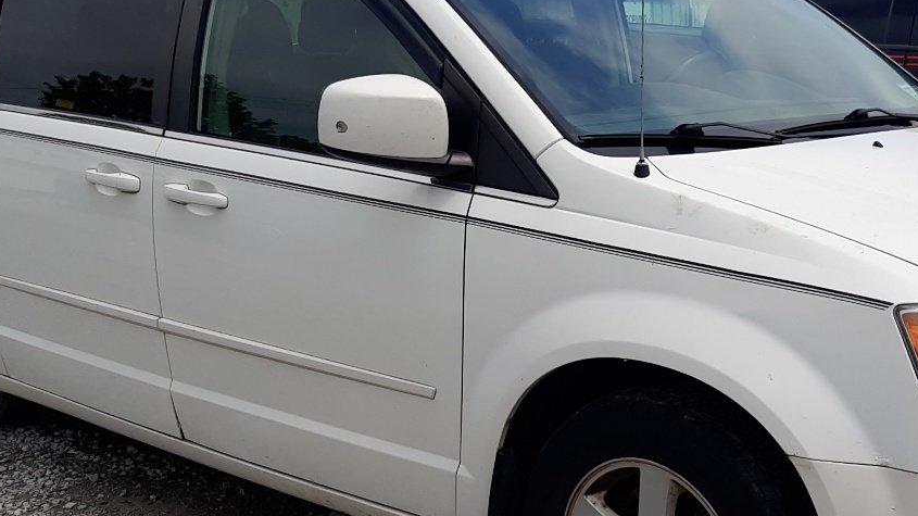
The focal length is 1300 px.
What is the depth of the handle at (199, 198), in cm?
316.5
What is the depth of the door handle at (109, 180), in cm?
339.1
